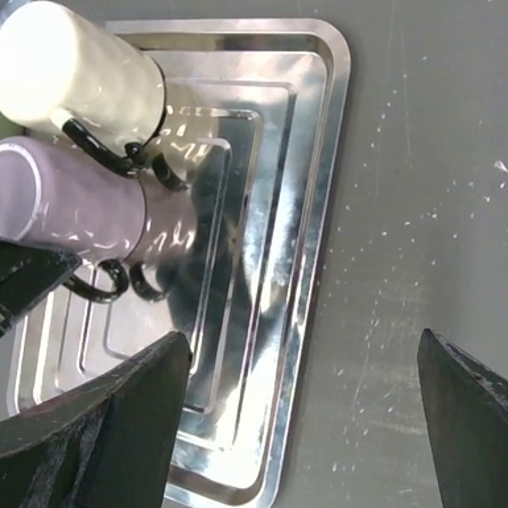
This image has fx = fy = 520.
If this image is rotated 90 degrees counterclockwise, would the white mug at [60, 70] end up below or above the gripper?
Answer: below
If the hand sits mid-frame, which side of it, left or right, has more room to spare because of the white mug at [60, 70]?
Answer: right
